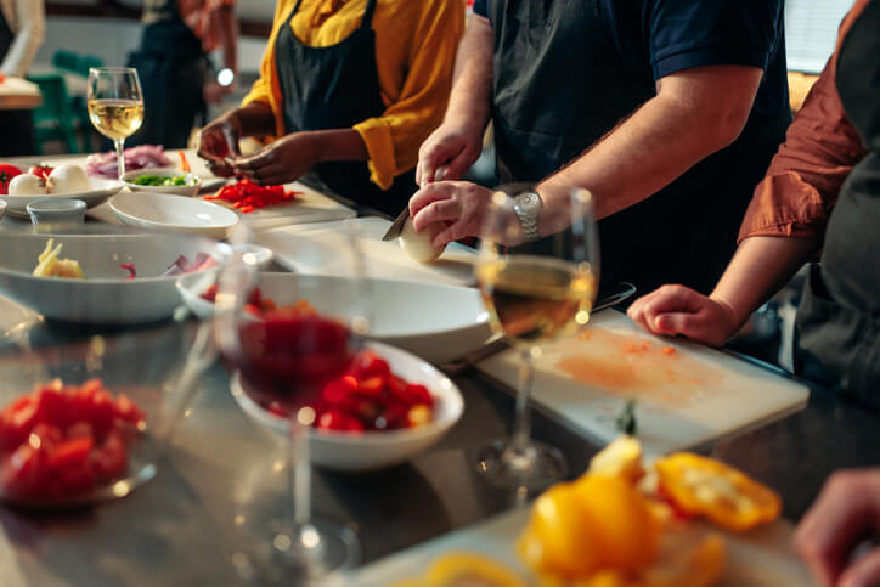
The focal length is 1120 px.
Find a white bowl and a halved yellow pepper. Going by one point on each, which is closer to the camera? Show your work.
White bowl: pixel (387, 308), depth ≈ 96.5 cm
Halved yellow pepper: pixel (716, 491), depth ≈ 68.7 cm
Compare the depths: 68.7 < 96.5
Closer to the camera: halved yellow pepper
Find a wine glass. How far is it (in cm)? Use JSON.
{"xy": [534, 312], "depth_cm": 73.4}
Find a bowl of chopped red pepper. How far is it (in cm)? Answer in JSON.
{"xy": [371, 410], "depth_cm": 74.5}
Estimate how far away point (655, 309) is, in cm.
100.9
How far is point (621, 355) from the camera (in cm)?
95.7
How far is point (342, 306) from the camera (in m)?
0.65
